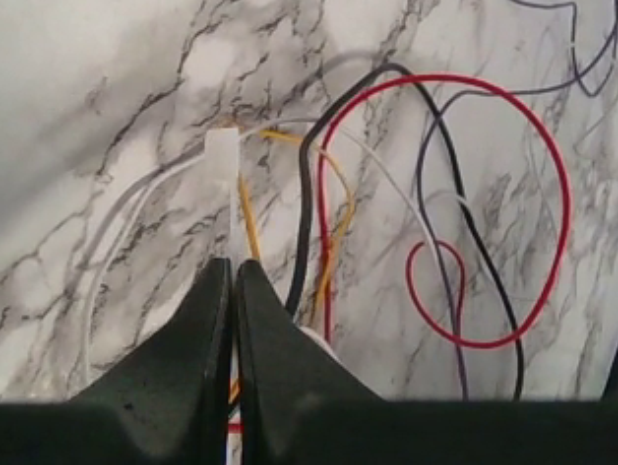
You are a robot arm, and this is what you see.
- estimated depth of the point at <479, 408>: 0.04 metres.
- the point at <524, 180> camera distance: 0.41 metres.
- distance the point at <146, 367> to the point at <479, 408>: 0.06 metres.
